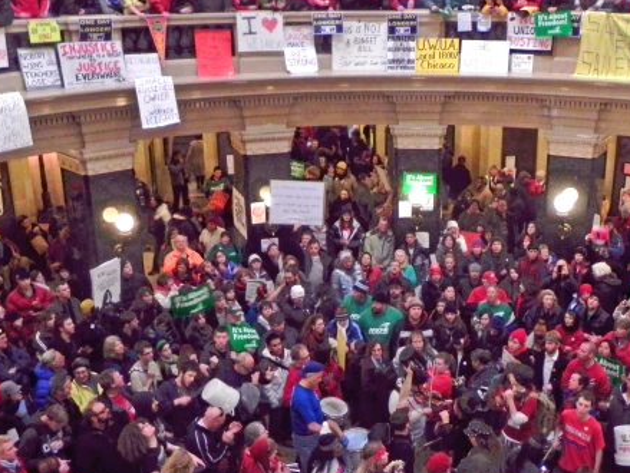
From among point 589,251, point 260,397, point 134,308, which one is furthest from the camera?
point 589,251

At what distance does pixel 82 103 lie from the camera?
46.2ft

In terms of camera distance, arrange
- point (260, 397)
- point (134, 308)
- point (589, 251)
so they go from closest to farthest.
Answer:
1. point (260, 397)
2. point (134, 308)
3. point (589, 251)

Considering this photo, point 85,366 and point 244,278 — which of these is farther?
point 244,278

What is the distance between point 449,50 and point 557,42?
1.89m

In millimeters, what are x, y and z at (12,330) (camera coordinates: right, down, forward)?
(-3885, 1220, 11648)

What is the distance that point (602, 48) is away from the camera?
14.6 m

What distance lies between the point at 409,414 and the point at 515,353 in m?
2.33

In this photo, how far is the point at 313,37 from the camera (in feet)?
50.8

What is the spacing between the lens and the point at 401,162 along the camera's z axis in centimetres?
1656

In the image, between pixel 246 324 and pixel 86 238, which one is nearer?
pixel 246 324

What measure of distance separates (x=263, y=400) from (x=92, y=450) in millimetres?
2000

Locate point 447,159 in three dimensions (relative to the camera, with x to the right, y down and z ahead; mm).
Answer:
(3298, -1917, 21756)

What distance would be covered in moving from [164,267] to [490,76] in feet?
21.8

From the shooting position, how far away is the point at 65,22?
1365 cm

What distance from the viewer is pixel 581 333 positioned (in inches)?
413

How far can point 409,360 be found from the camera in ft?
32.2

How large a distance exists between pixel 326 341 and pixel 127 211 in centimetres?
598

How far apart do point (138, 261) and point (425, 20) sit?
6.57 metres

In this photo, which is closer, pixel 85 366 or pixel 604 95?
pixel 85 366

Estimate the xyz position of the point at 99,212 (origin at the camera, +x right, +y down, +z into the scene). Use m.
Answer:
(-3.55, -0.38, 14.95)

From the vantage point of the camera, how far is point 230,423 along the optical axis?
8.50m

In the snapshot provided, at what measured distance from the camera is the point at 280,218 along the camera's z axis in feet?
49.0
